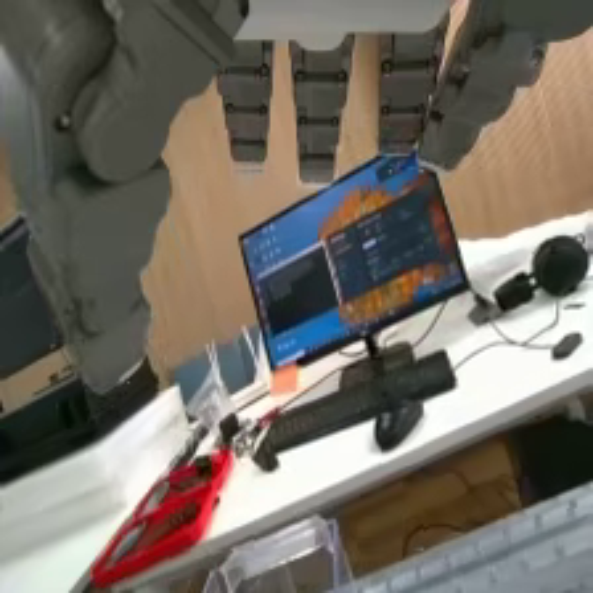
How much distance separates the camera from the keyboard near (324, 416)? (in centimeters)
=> 81.0 cm.
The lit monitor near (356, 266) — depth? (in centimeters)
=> 96.5 cm.
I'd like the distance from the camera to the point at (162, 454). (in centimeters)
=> 110.6 cm.
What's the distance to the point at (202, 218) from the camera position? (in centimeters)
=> 272.3 cm.
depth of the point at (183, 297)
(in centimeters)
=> 275.1 cm.
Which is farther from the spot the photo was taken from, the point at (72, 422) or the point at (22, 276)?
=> The point at (22, 276).
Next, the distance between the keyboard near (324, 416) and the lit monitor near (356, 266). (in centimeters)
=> 31.9 cm.
